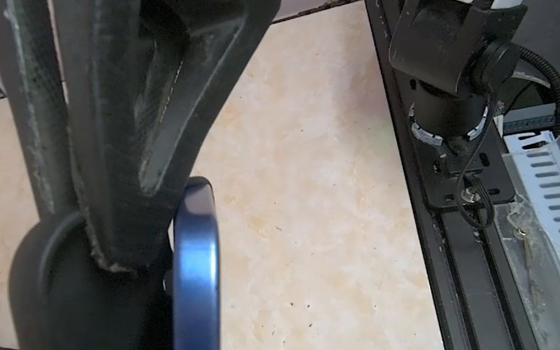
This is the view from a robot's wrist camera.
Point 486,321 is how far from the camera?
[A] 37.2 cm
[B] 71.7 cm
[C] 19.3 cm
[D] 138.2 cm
[A]
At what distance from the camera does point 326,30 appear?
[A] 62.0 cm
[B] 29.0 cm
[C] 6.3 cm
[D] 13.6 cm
[A]
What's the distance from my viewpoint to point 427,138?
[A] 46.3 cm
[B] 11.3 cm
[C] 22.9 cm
[A]
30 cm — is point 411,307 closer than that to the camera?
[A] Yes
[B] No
[B]
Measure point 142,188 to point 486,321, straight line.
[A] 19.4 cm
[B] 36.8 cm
[B]
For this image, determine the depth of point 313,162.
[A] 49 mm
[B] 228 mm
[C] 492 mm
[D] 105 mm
[C]
